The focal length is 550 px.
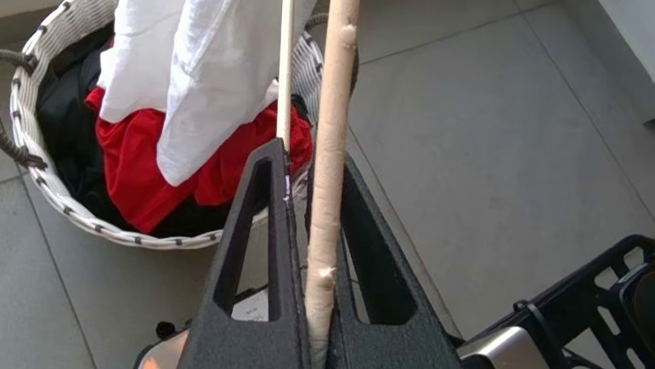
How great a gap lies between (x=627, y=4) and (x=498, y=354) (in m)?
1.242

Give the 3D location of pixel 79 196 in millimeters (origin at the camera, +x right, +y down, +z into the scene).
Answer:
(-306, 15, 646)

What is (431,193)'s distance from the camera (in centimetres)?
120.4

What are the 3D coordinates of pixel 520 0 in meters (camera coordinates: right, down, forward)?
(0.504, -0.489, 1.544)

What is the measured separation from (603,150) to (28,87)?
1.311 metres

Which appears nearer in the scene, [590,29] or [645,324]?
[645,324]

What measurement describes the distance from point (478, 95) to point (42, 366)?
1.084 metres

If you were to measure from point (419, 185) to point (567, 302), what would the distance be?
1.980 feet

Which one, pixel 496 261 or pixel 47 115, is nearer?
pixel 47 115

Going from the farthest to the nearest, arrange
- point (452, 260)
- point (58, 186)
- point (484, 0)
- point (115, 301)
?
point (484, 0) → point (452, 260) → point (115, 301) → point (58, 186)

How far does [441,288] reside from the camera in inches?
44.60

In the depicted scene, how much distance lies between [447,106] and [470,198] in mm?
222

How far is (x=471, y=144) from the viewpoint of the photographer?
4.245ft

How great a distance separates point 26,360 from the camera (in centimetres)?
78.5

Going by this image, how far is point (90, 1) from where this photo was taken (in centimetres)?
66.8

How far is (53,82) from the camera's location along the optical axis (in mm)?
663

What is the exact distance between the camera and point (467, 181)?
4.104 ft

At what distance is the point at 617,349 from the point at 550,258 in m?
0.648

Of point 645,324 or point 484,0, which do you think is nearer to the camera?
point 645,324

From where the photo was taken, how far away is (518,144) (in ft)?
4.417

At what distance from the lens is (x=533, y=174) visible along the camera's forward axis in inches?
52.22

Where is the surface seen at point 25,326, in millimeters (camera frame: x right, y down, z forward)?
(-470, 223, 803)

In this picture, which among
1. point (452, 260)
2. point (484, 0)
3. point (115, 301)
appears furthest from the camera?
point (484, 0)
